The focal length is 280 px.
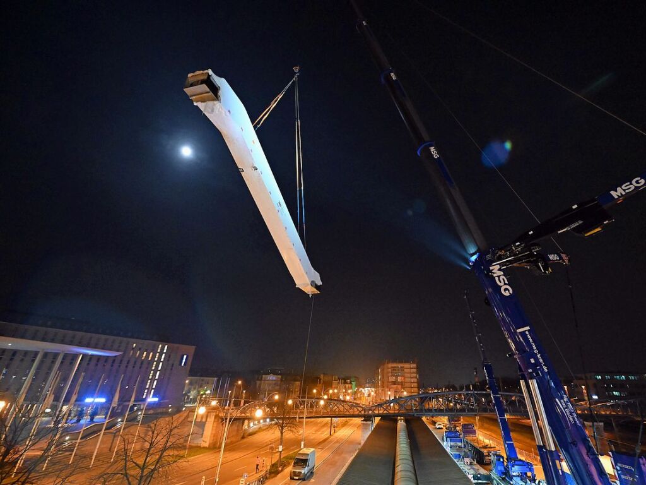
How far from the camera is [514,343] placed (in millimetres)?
12406

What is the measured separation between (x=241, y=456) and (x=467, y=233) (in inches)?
1665

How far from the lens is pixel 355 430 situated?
215ft

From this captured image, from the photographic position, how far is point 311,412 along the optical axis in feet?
214

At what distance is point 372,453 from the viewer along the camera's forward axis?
27.9 m

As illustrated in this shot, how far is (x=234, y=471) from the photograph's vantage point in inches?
1228

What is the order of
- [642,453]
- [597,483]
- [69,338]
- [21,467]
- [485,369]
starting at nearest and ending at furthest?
[597,483] → [21,467] → [485,369] → [642,453] → [69,338]

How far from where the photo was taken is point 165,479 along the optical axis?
23781mm

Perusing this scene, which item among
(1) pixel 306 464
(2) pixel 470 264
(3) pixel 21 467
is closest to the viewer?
(2) pixel 470 264

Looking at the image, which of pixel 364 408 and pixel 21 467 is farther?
pixel 364 408

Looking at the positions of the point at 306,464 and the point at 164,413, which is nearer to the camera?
the point at 306,464

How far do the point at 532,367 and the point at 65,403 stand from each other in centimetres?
10362

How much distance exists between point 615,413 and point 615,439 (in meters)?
7.06

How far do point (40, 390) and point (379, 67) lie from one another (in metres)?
96.2

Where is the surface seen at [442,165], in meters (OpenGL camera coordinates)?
(6.93, 4.44, -16.41)

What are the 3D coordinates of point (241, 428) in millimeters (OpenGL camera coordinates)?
(-14428, -33065, -50375)

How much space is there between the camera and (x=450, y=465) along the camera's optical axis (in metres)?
22.2

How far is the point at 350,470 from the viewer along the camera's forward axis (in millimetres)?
20125

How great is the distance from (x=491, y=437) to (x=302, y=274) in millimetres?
75931

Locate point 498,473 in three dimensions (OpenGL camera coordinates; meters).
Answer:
(15.53, -20.38, -25.02)

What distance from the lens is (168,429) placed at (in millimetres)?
42188

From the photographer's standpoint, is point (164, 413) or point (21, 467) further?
point (164, 413)

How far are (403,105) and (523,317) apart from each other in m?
14.2
